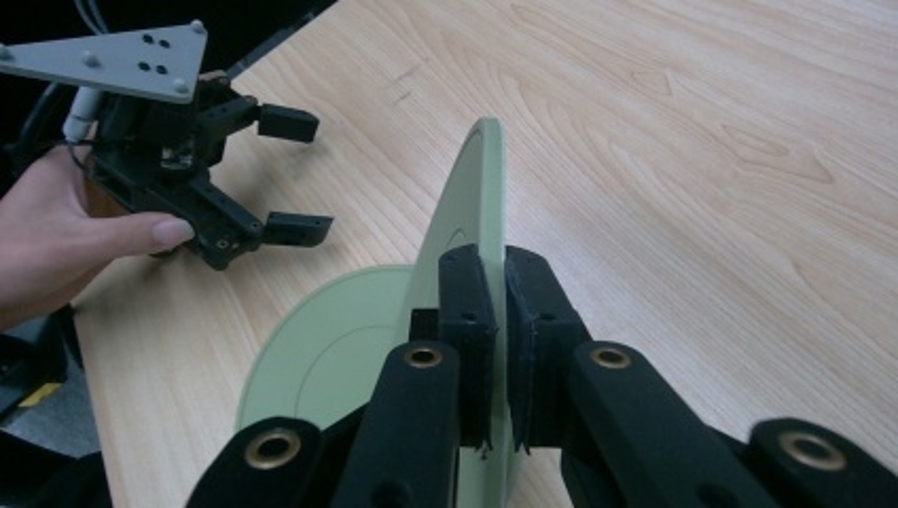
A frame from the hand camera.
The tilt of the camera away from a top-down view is 32 degrees.
